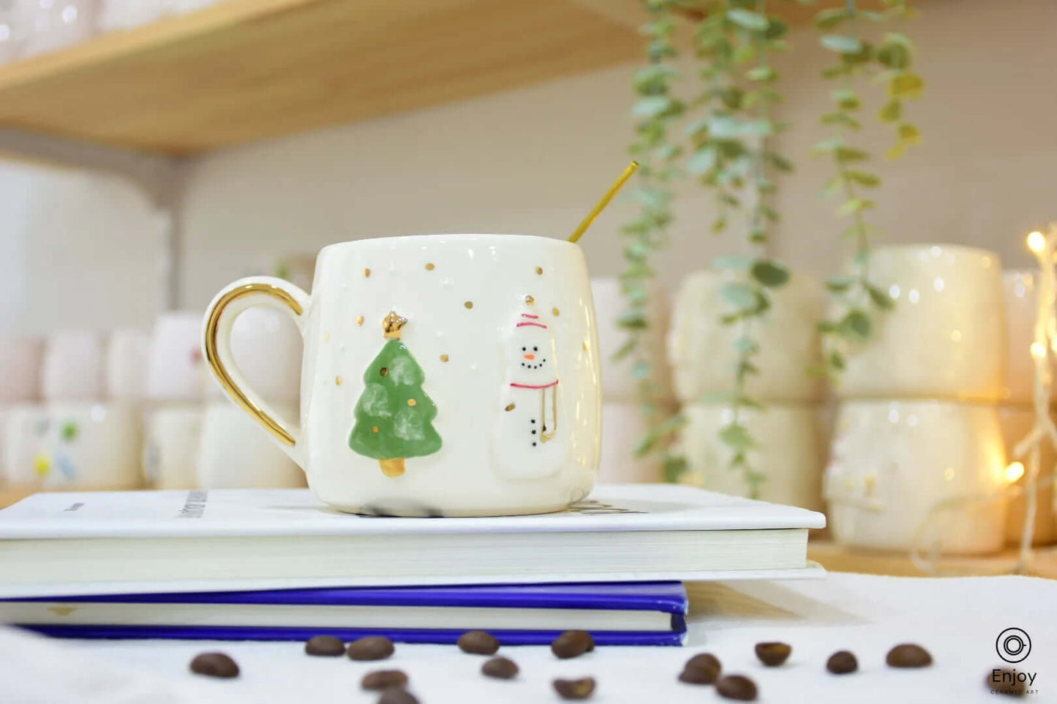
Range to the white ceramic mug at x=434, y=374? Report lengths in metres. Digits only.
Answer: 0.51
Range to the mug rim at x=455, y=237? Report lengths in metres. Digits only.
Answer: 0.51
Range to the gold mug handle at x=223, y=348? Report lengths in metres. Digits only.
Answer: 0.55
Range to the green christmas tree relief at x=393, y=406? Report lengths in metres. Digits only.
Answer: 0.51
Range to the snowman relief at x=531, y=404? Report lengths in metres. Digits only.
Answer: 0.51
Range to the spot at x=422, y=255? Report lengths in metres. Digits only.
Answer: 0.51
